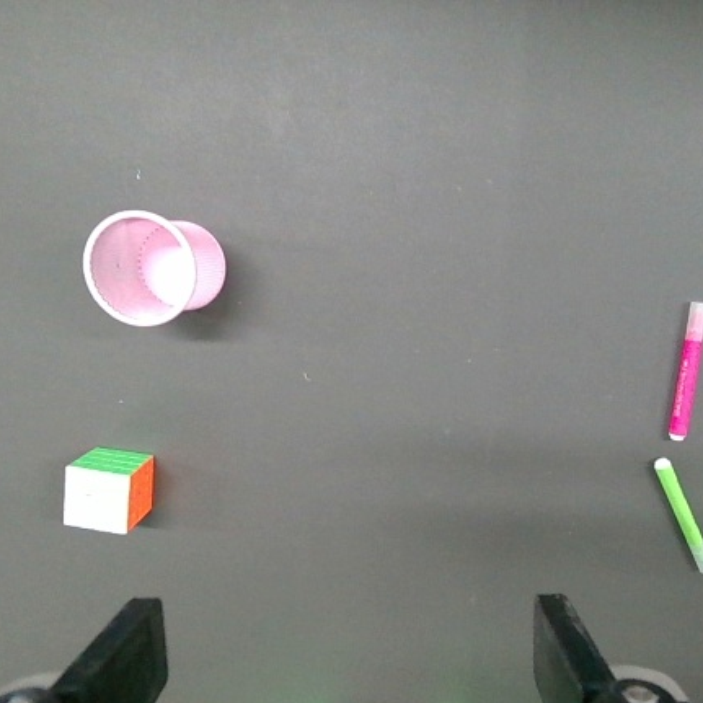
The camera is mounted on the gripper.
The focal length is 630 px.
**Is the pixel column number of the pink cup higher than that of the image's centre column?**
no

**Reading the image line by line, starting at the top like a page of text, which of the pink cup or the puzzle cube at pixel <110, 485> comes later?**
the puzzle cube

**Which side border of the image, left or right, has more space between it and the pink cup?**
right

